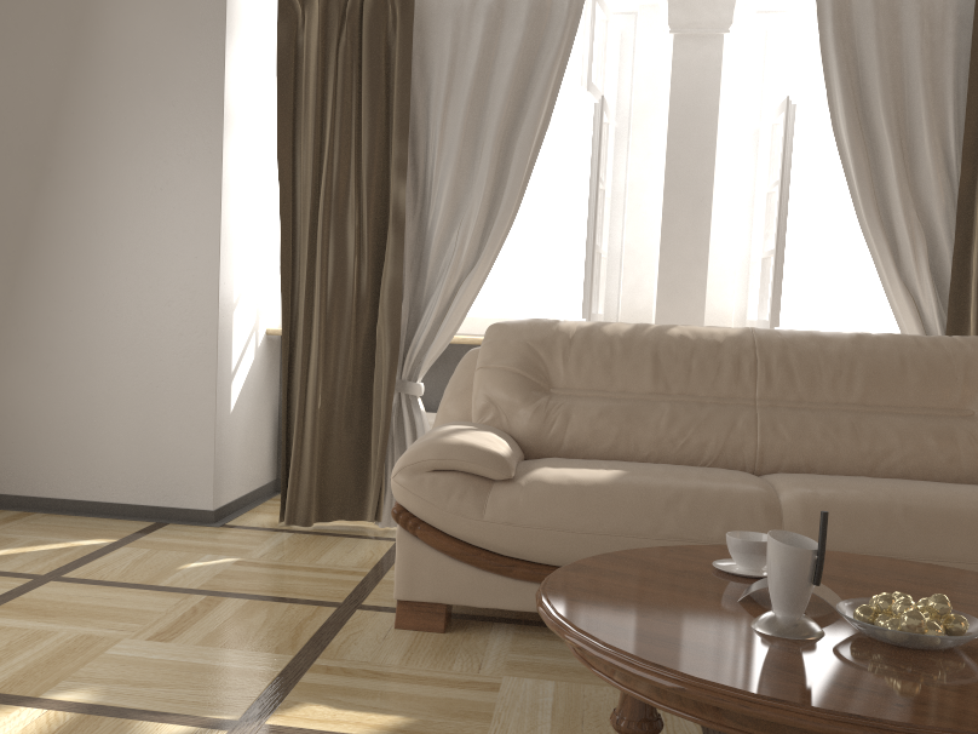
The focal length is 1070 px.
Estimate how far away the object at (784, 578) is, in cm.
180.5
